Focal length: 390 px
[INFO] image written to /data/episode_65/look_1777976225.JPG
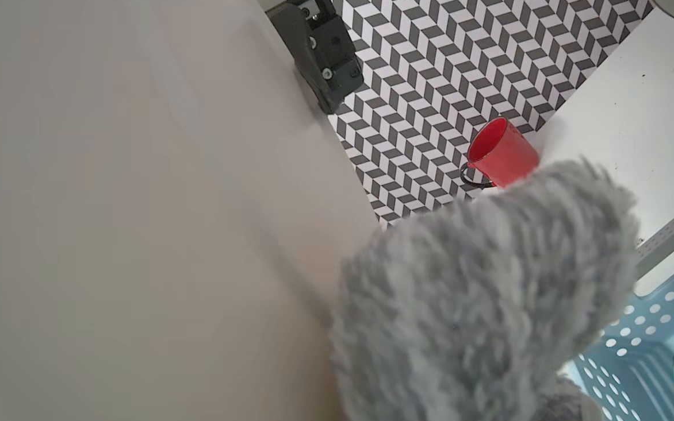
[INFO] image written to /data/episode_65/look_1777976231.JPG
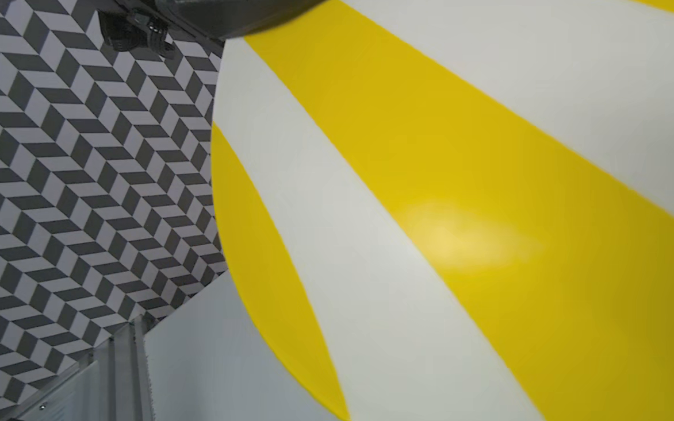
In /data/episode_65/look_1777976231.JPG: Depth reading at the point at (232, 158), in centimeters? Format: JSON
{"value_cm": 14.8}
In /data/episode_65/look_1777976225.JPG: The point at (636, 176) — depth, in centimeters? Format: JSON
{"value_cm": 38.0}
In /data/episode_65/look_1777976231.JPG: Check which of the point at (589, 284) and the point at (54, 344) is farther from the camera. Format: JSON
{"value": "point at (54, 344)"}
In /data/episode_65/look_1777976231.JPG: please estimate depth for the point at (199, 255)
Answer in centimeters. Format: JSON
{"value_cm": 69.4}
